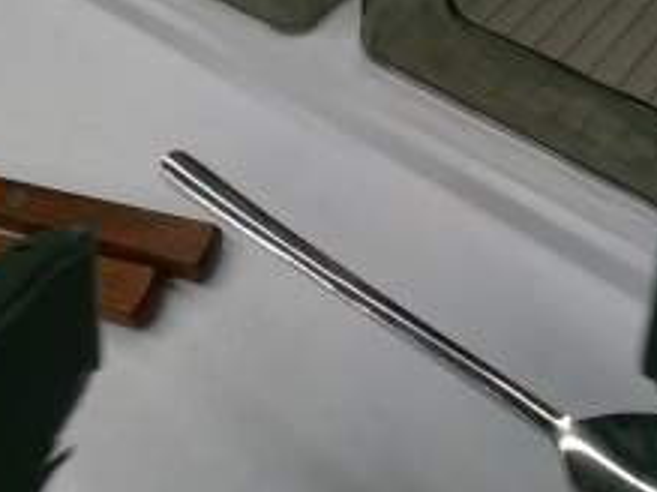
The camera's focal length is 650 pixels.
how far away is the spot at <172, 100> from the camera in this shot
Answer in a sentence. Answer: From where the picture was taken, the spot at <172, 100> is about 217 millimeters away.
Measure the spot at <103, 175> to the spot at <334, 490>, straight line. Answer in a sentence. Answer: The spot at <334, 490> lies at a distance from the spot at <103, 175> of about 116 millimeters.
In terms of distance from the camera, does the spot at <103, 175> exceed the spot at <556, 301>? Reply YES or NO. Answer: YES
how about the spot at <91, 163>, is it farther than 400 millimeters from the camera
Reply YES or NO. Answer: NO
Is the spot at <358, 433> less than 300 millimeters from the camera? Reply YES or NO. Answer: YES
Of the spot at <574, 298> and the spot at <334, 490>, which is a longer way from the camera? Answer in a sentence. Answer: For the spot at <574, 298> versus the spot at <334, 490>, the deeper object is the spot at <574, 298>.
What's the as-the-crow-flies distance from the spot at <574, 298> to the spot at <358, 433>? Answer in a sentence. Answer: The estimated distance from the spot at <358, 433> to the spot at <574, 298> is 66 millimeters.
